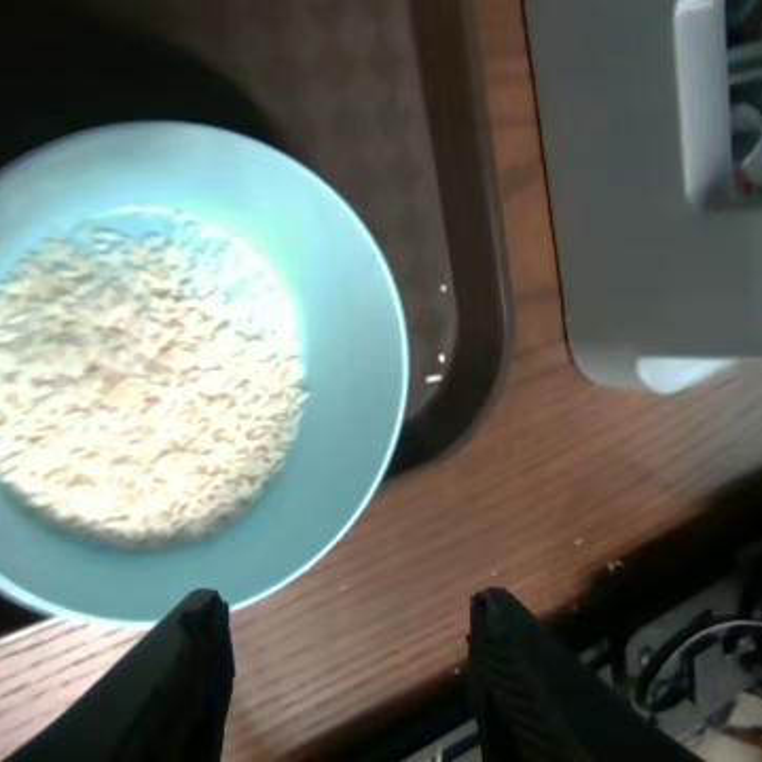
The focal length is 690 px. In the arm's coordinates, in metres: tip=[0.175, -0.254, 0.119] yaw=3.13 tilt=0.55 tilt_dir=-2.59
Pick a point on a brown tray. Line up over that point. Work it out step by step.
Brown tray: at (352, 73)
Spot straight below the gripper: (157, 442)
Gap right in the picture ≈ 0.067 m
Gap up in the picture ≈ 0.108 m
Picture right, in the arm's axes = (cos(yaw), sin(yaw)) = (cos(3.13), sin(3.13)) = (-1.000, 0.012)
Picture up, in the arm's axes = (-sin(yaw), cos(yaw)) = (-0.012, -1.000)
Move = gap right × picture right + gap up × picture up = 0.067 × (-1.000, 0.012) + 0.108 × (-0.012, -1.000) = (-0.068, -0.107) m
Target = tip + move = (0.175, -0.254) + (-0.068, -0.107) = (0.107, -0.361) m
Length of the move = √((-0.068)² + (-0.107)²) = 0.127 m
Lined up before moving (within 0.02 m)? 0.127 ≥ 0.02, so no
